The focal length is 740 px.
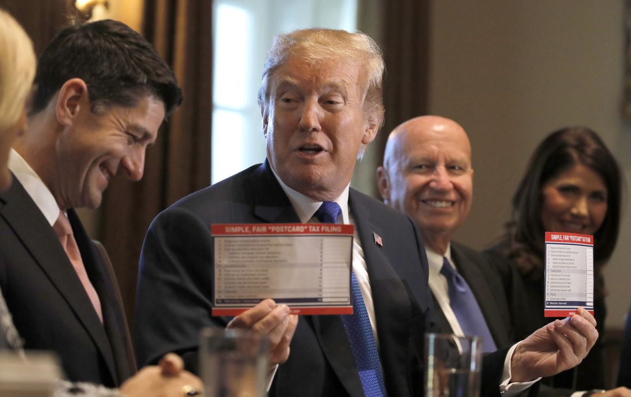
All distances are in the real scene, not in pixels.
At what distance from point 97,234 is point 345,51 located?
228cm

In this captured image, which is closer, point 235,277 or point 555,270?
point 235,277

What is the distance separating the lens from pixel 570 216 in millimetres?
3740

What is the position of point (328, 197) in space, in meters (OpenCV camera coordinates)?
(0.04, 0.00, 2.47)

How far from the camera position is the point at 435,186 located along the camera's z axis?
342cm

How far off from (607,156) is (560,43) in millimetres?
2619

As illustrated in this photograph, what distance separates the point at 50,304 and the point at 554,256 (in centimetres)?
139

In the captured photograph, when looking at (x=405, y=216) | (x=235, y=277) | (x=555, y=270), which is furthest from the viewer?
(x=405, y=216)

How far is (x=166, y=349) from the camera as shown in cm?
196

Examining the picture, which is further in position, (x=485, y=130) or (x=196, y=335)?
(x=485, y=130)

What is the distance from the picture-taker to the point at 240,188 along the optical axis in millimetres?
2412

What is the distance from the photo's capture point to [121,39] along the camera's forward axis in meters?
2.12

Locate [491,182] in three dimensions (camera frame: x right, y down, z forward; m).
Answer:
(1.45, -0.13, 6.11)

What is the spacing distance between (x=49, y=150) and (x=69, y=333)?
52 centimetres

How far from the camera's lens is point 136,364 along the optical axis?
7.29 ft

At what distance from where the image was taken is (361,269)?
97.0 inches

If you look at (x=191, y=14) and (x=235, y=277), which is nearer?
(x=235, y=277)

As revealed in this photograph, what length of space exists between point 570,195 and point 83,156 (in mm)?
2563

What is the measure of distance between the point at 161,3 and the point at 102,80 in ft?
8.03

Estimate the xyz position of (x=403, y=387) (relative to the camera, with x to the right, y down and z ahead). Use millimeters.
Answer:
(272, 588, 2314)

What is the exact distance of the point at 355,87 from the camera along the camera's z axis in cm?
254

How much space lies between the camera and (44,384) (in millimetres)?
993

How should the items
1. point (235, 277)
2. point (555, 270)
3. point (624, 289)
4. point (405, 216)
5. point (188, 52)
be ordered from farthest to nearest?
point (624, 289)
point (188, 52)
point (405, 216)
point (555, 270)
point (235, 277)
